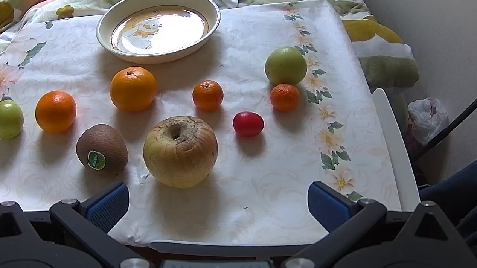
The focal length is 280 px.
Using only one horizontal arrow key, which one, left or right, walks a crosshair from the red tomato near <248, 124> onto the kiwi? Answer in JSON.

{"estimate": "left"}

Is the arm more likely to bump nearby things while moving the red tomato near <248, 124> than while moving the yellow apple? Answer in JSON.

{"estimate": "no"}

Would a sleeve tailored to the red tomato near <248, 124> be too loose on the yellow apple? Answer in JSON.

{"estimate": "no"}

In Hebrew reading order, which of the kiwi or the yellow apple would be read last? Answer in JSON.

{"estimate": "the kiwi"}

